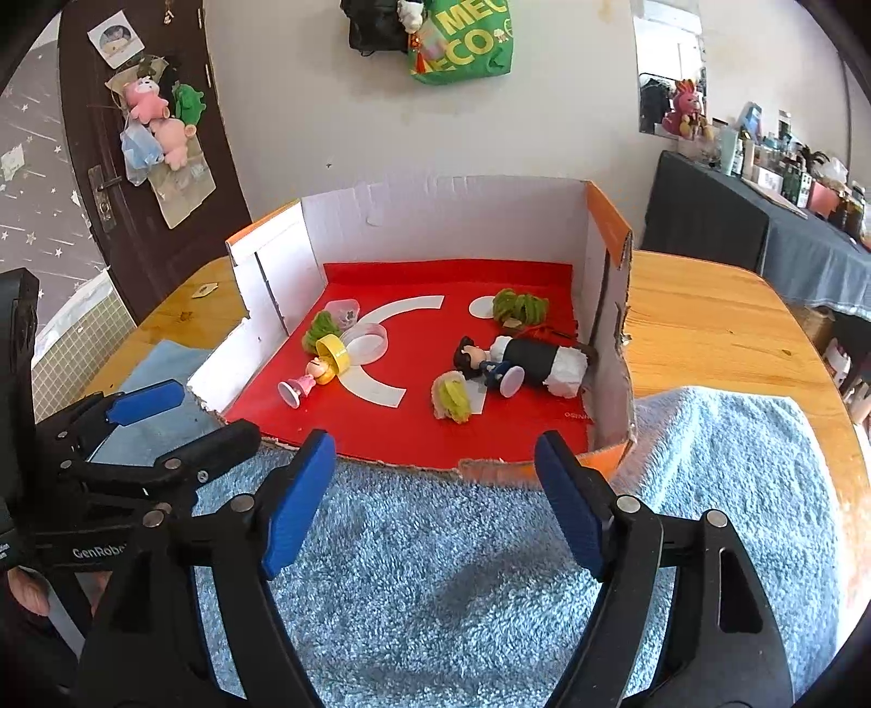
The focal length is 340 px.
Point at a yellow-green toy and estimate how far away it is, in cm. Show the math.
Location: (452, 396)
Edges: (444, 373), (455, 422)
Size in the image = √((455 - 444)² + (422 - 373)²) = 50 px
Real size ≈ 3.2 cm
Distance = focal length · real size / size in the image = 340 · 3.2 / 50 = 21.8 cm
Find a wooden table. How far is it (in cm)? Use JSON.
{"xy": [707, 310], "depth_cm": 26.3}
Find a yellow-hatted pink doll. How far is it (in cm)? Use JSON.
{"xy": [318, 369], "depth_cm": 23.6}
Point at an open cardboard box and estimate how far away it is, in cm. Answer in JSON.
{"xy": [445, 212], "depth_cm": 28.7}
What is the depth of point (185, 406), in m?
0.251
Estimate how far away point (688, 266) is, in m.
0.327
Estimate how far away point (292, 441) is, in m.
0.196
